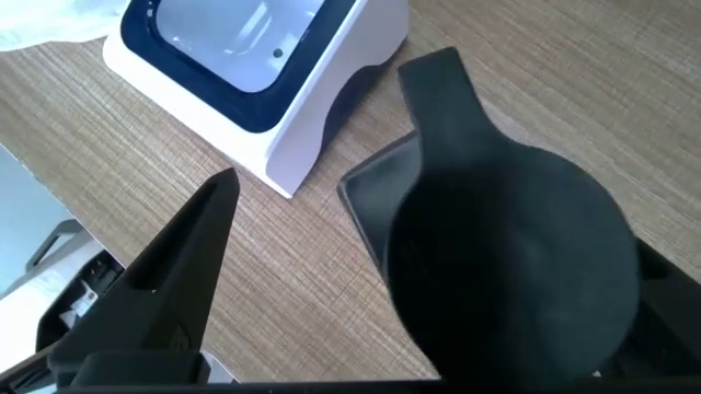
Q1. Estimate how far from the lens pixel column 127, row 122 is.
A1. 20.6 cm

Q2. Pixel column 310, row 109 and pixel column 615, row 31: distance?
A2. 15.6 cm

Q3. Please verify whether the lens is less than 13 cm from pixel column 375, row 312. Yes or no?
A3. no

